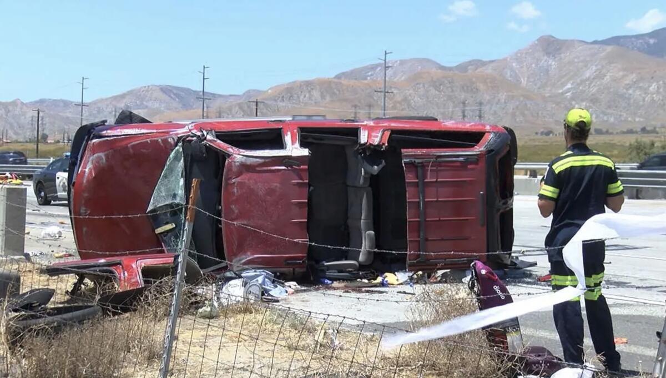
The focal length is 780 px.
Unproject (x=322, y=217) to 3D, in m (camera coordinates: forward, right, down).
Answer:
(9.64, -0.13, 0.35)

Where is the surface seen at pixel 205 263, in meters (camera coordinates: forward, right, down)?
(9.03, -1.49, 0.87)

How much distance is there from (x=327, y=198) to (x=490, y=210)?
2.00 metres

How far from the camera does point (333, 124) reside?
945 cm

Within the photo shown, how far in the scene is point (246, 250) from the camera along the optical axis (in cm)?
884

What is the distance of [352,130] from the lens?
9430 mm

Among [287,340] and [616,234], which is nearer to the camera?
[616,234]

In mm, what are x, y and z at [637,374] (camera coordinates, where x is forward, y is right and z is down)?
(5473, 2146, 1304)

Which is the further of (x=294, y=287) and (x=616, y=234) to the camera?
(x=294, y=287)

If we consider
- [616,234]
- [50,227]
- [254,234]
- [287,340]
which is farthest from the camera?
[50,227]

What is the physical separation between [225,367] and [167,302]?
137 cm

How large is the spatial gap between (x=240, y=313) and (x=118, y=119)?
4.23 meters

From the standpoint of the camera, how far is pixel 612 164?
17.7 feet

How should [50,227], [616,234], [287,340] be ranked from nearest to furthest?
[616,234] < [287,340] < [50,227]

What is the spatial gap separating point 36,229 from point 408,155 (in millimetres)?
9499

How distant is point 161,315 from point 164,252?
229 cm

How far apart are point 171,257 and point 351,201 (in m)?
2.53

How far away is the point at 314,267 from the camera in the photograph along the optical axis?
9406 millimetres

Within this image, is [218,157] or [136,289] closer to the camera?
[136,289]

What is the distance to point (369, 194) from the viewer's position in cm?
948

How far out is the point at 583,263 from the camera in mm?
4797

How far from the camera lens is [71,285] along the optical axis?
29.1 ft

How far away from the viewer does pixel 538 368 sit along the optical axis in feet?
16.7
